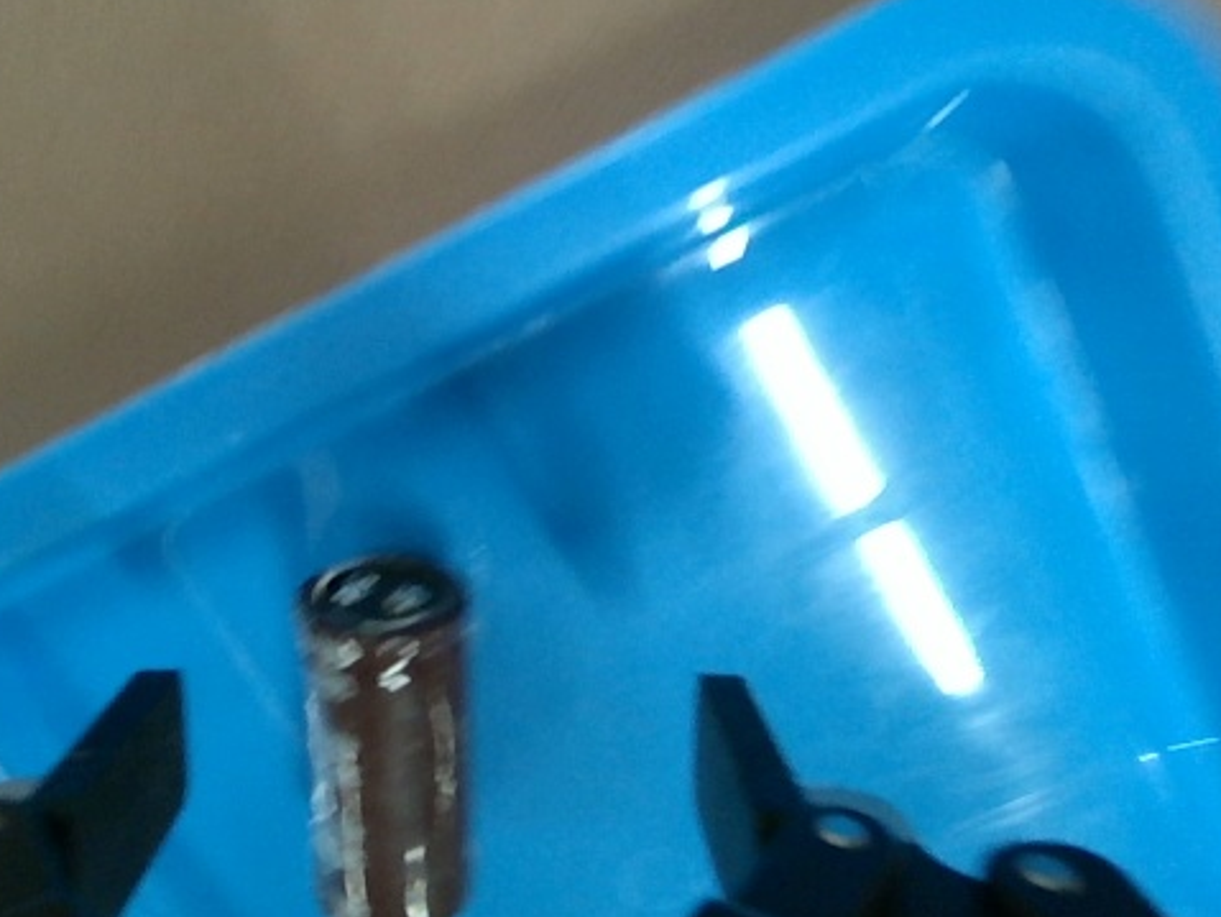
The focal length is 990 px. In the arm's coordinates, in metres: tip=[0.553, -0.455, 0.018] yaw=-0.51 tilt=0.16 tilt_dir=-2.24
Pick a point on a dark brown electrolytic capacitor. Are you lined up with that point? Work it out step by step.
Dark brown electrolytic capacitor: pixel (386, 765)
Spot straight below the gripper: (441, 723)
Gap right in the image ~ -0.009 m
Gap up in the image ~ -0.006 m
Image right, in the arm's axes = (cos(yaw), sin(yaw)) = (cos(-0.51), sin(-0.51)) = (0.873, -0.488)
Image up, in the arm's axes = (-sin(yaw), cos(yaw)) = (0.488, 0.873)
Move = gap right * image right + gap up * image up = -0.009 * (0.873, -0.488) + (-0.006) * (0.488, 0.873) = (-0.011, -0.001) m
Target = tip + move = (0.553, -0.455) + (-0.011, -0.001) = (0.542, -0.456) m
Distance to move = sqrt((-0.011)**2 + (-0.001)**2) = 0.011 m
Lined up (within 0.02 m)? 0.011 < 0.02, so yes
